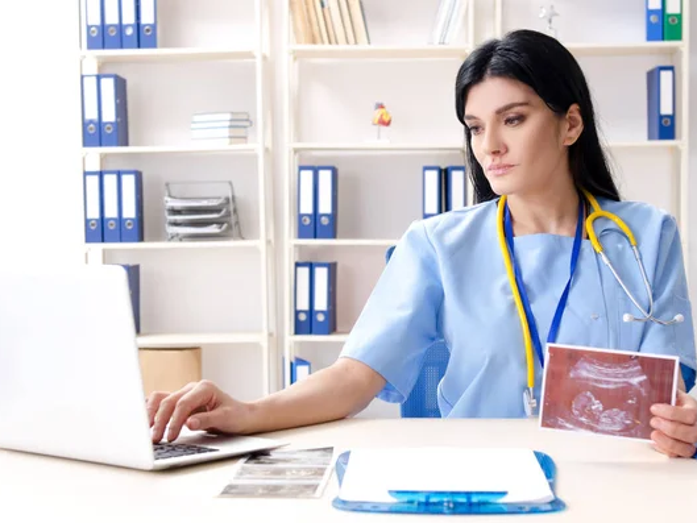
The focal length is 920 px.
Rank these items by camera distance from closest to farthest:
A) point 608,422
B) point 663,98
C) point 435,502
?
1. point 435,502
2. point 608,422
3. point 663,98

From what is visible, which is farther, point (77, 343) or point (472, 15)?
point (472, 15)

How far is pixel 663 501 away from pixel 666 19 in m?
2.83

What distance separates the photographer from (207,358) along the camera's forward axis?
3.77m

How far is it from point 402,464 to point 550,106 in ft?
2.69

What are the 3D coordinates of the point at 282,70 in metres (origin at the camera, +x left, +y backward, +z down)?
(0.26, -3.71, -0.76)

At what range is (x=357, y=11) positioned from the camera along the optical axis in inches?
135

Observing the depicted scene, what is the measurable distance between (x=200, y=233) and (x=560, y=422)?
259cm

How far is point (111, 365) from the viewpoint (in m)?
1.02

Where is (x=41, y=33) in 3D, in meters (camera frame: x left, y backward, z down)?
(1.25, -3.80, -0.93)

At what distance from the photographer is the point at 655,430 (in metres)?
1.14

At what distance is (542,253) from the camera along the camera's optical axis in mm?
1636

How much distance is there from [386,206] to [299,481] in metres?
2.73

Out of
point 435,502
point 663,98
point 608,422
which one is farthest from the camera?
point 663,98

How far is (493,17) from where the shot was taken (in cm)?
364

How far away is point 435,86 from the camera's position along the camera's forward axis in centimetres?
369

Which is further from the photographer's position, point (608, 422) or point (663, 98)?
point (663, 98)

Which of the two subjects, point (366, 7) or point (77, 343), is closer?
point (77, 343)

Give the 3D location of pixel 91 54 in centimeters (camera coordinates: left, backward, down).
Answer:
(97, -351, -78)

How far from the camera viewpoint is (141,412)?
1.02m

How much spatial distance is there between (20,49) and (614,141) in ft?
7.97

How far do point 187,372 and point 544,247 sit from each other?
217 centimetres

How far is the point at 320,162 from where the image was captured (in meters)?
3.73
